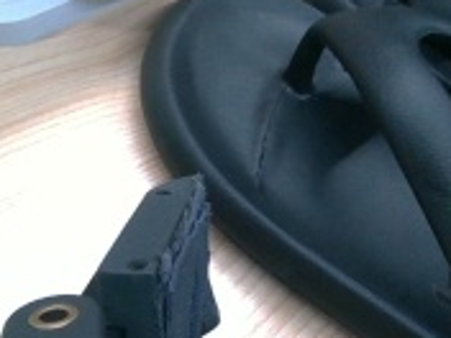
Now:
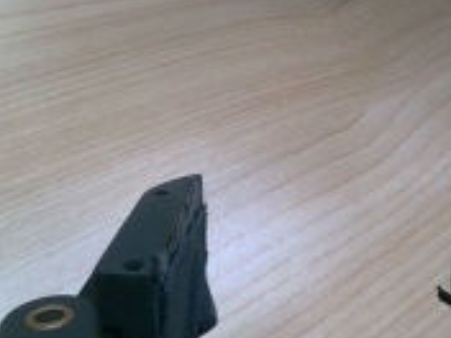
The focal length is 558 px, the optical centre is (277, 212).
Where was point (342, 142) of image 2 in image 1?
hidden
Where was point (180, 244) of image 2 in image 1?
on the gripper
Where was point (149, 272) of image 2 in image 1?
on the gripper
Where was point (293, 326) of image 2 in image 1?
out of view
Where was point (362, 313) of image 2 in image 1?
out of view
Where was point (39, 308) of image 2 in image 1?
on the gripper
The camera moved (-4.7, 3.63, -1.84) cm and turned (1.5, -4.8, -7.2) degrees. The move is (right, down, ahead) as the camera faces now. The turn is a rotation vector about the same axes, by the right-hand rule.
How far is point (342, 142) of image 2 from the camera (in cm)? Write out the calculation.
In image 1: hidden, so can't triangulate
Depth by eye ≈ 21.3 cm
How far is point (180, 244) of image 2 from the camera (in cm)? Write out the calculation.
In image 1: it moves with the camera, so can't triangulate
Depth by eye ≈ 8.5 cm
